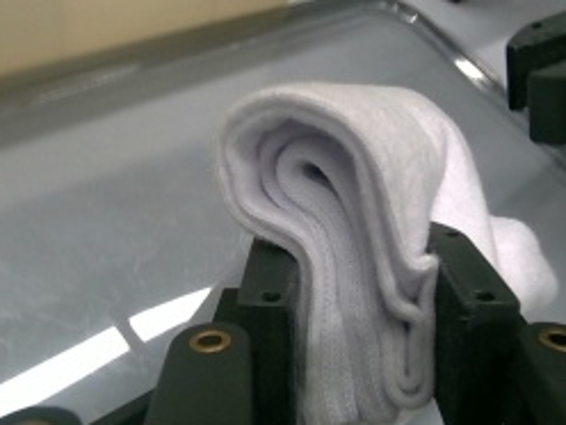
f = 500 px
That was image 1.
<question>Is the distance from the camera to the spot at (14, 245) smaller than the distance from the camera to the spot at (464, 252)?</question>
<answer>nope</answer>
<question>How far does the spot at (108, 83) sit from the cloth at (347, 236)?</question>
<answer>Close to 11.3 centimetres.</answer>
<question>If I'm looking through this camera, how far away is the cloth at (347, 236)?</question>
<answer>Somewhere near 8.9 centimetres.</answer>
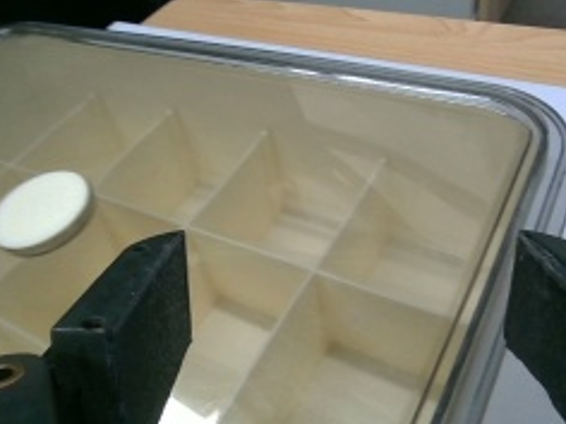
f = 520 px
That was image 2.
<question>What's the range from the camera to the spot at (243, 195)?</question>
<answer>It's roughly 23.0 centimetres from the lens.</answer>
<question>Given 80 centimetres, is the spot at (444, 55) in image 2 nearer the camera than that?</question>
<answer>yep</answer>
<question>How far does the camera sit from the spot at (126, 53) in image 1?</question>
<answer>17.0 centimetres.</answer>
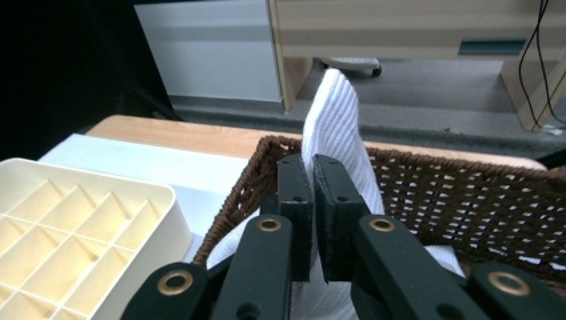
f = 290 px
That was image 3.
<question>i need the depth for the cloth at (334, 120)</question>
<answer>Estimated at 12.8 centimetres.</answer>
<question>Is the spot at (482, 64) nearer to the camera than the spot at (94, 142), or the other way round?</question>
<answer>Looks like the spot at (94, 142).</answer>
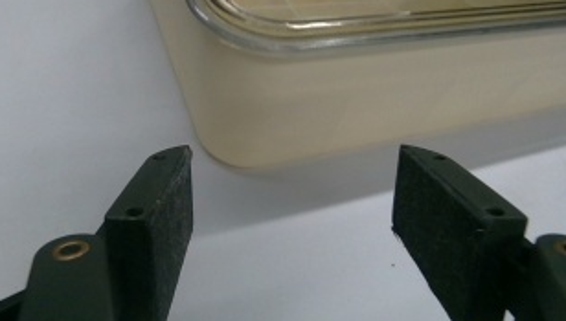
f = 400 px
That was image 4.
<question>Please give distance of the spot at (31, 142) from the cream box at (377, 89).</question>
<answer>Close to 15.6 centimetres.</answer>
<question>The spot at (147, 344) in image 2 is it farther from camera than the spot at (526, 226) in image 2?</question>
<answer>nope</answer>
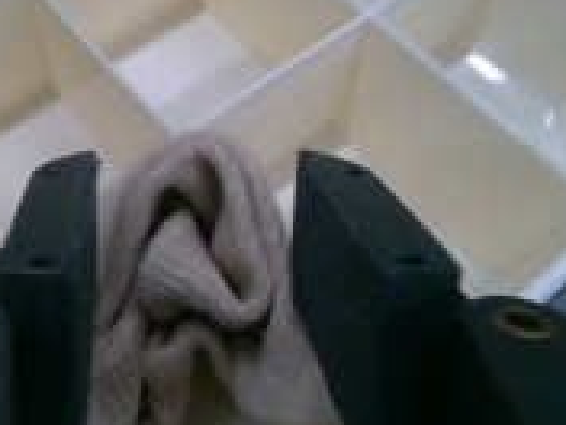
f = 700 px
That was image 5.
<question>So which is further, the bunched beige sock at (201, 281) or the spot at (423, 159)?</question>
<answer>the spot at (423, 159)</answer>
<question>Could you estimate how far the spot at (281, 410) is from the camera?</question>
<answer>Depth: 9.1 centimetres.</answer>
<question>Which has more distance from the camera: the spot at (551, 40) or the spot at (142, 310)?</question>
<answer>The farther one is the spot at (551, 40).</answer>
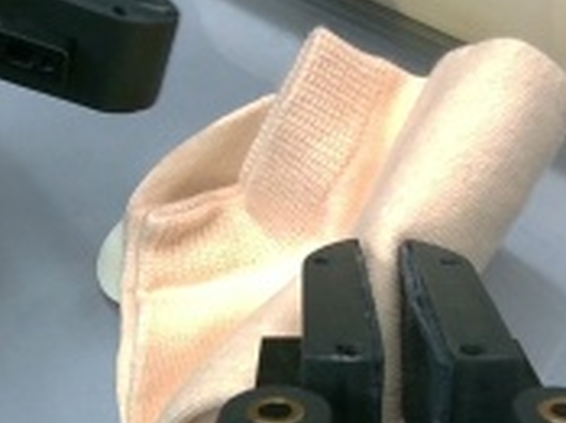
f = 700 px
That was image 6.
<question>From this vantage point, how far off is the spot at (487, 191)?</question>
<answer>Its depth is about 10.6 centimetres.</answer>
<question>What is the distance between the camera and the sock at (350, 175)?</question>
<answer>Around 13.7 centimetres.</answer>
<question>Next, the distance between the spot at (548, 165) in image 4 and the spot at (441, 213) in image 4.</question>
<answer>It's about 19.6 centimetres.</answer>
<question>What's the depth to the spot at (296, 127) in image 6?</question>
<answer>Depth: 13.5 centimetres.</answer>
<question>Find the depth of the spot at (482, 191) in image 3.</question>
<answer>23.5 centimetres from the camera.</answer>
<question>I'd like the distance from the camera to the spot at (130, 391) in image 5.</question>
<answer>That's 9.2 centimetres.</answer>
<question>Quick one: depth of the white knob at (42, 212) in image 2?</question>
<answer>Somewhere near 17.5 centimetres.</answer>
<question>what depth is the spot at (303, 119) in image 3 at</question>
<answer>Roughly 156.6 centimetres from the viewpoint.</answer>
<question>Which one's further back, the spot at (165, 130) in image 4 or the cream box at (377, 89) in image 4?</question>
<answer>The spot at (165, 130) in image 4 is farther.</answer>
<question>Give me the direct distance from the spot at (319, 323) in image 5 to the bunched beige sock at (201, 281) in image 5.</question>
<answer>About 1.5 centimetres.</answer>
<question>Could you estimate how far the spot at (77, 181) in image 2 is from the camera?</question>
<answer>18.4 centimetres from the camera.</answer>
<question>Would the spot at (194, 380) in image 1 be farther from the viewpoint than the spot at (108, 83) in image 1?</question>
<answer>nope</answer>
